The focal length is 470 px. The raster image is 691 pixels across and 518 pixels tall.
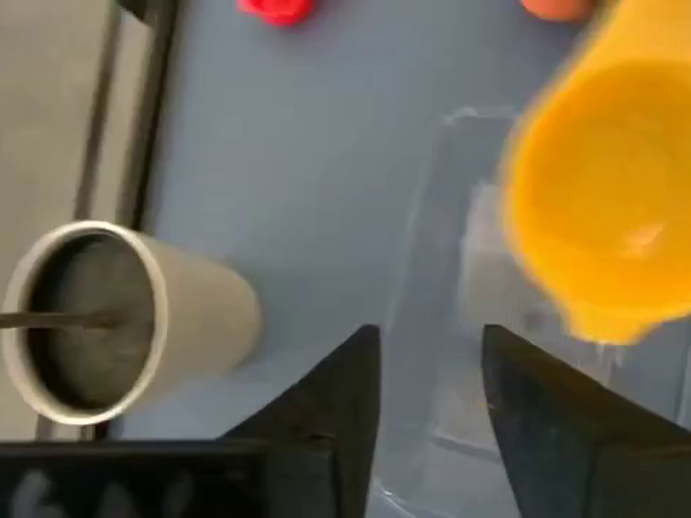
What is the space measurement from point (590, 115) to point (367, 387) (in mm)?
90

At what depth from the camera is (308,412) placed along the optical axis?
66 mm

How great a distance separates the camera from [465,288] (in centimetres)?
34.9

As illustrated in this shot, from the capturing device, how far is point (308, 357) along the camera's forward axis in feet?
1.302

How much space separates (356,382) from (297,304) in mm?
334

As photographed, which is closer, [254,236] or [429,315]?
[429,315]

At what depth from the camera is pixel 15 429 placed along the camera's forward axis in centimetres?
50.7

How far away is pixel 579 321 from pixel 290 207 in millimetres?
333

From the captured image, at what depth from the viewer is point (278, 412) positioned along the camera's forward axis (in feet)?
0.219

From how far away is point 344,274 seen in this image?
392 millimetres

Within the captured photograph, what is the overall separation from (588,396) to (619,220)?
0.071m

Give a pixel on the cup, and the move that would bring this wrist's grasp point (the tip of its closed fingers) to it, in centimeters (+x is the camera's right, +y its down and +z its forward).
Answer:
[645,202], offset (6.0, -3.6, 1.0)

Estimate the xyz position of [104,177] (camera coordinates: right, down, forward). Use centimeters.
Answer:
(-24.9, -8.4, 50.9)

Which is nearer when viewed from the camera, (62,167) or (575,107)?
(575,107)

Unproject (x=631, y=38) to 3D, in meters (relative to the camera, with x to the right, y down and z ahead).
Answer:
(0.064, -0.050, 0.099)

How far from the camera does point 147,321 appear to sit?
319 mm

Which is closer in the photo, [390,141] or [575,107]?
[575,107]

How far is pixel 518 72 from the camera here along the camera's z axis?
1.167 ft
